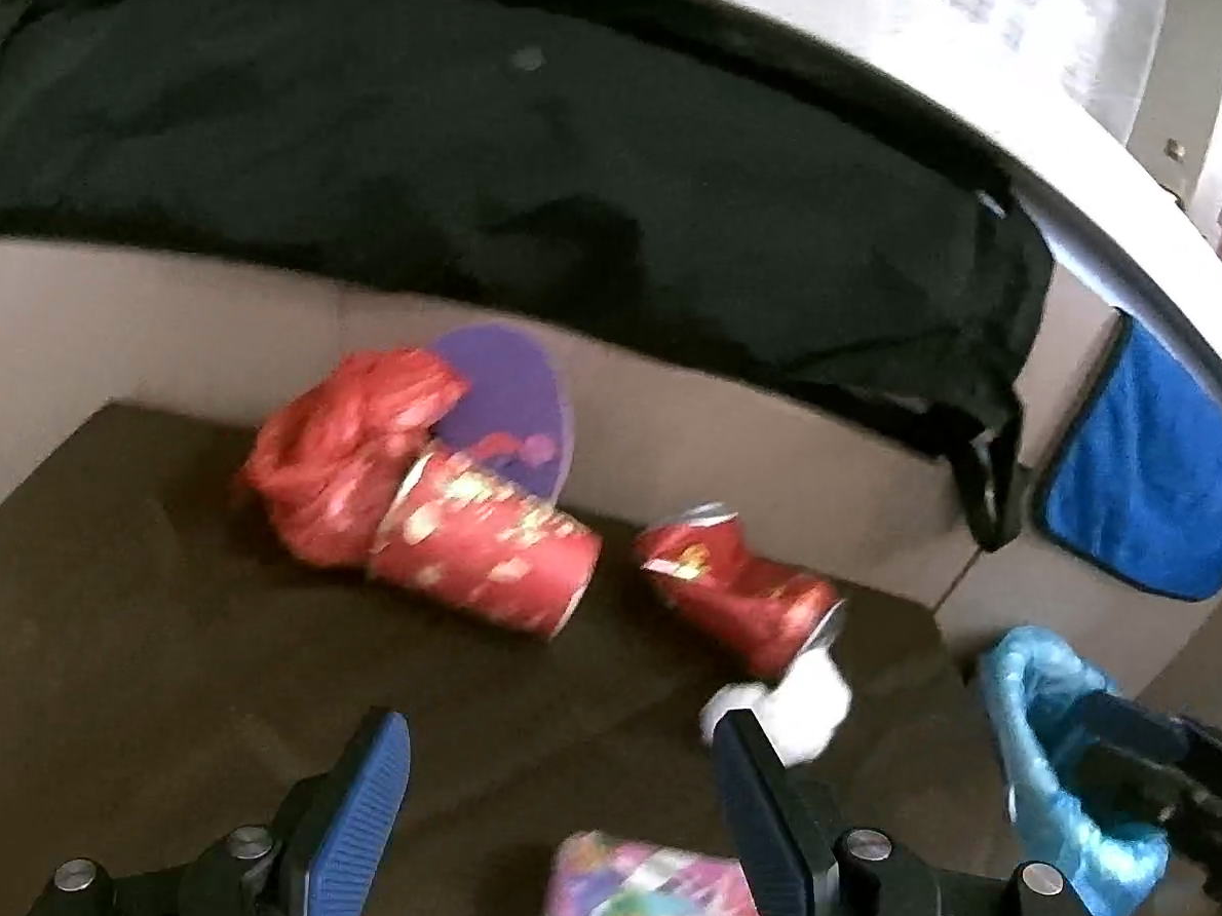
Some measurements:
Q: If a finger tracing straight across the picture must touch the red paper cup before the crumpled white tissue, does it start from the left or right?
A: Left
Q: Would the crumpled white tissue get closer to the centre if the camera's view shifted right?
A: Yes
Q: To crop the crumpled white tissue out of the photo while keeping the red paper cup, which edge should you trim from: top or bottom?
A: Bottom
